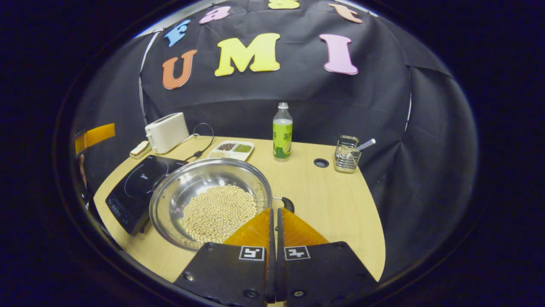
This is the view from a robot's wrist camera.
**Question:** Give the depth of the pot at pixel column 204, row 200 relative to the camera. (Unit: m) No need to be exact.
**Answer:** 0.27 meters

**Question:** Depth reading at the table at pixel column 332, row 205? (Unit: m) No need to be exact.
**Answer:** 0.30 meters

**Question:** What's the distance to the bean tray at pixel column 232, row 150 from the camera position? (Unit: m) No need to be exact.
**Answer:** 0.52 meters

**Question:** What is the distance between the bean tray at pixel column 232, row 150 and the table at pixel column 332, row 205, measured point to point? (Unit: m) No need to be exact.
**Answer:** 0.41 meters

